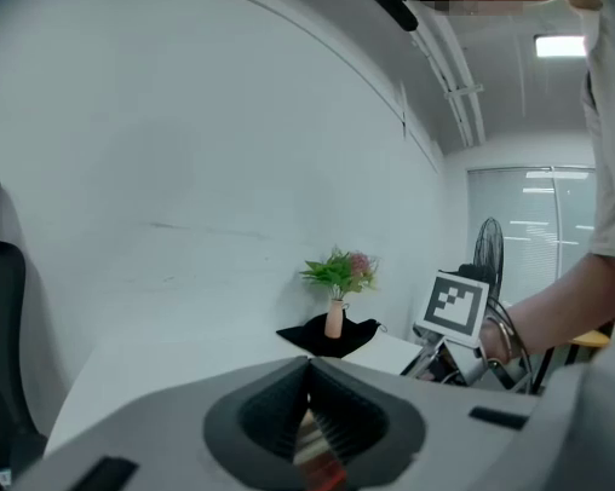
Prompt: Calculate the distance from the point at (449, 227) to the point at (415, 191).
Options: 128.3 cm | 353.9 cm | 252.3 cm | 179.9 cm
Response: 128.3 cm

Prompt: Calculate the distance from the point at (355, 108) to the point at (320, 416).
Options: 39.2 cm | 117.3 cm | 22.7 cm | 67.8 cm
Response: 117.3 cm

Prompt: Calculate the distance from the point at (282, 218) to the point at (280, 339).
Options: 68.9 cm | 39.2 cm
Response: 39.2 cm

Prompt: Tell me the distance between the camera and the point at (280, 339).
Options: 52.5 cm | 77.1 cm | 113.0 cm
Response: 52.5 cm

